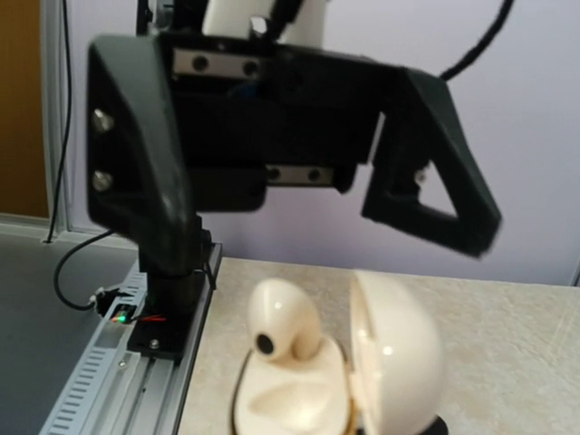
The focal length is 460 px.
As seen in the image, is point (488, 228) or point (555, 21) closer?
point (488, 228)

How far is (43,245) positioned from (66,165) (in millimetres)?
144

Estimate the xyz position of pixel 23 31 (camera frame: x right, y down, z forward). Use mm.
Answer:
(-715, -508, 1108)

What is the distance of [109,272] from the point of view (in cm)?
69.2

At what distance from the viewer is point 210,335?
0.581 m

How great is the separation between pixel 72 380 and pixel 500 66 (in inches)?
30.17

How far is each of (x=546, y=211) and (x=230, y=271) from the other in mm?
596

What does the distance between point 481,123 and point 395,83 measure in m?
0.636

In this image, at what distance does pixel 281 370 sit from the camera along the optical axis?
0.092 meters

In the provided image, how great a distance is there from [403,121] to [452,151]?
0.111 ft

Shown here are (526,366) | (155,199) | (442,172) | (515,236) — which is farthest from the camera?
(515,236)

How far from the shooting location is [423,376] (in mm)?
67

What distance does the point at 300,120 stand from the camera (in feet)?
0.602

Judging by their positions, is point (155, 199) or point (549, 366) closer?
point (155, 199)

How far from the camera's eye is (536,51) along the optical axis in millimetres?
690

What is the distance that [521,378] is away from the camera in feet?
1.817

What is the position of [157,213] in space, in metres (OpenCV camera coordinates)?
(-0.029, -0.001, 0.103)

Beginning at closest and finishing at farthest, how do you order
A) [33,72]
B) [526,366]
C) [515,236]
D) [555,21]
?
[526,366] < [555,21] < [515,236] < [33,72]

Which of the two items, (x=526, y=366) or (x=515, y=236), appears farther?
(x=515, y=236)

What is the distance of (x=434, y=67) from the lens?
70.3 centimetres

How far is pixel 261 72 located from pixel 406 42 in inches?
23.29

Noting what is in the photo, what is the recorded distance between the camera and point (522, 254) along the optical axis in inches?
33.15

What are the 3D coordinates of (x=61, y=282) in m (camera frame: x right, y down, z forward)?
(-0.336, 0.096, 0.649)
